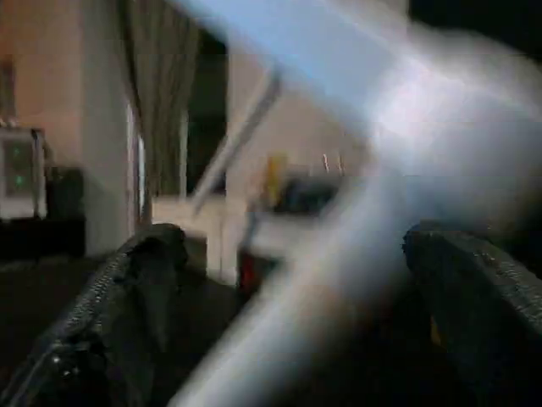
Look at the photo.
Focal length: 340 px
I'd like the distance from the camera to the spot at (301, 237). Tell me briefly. The camera is 687 mm from the spot at (301, 237).
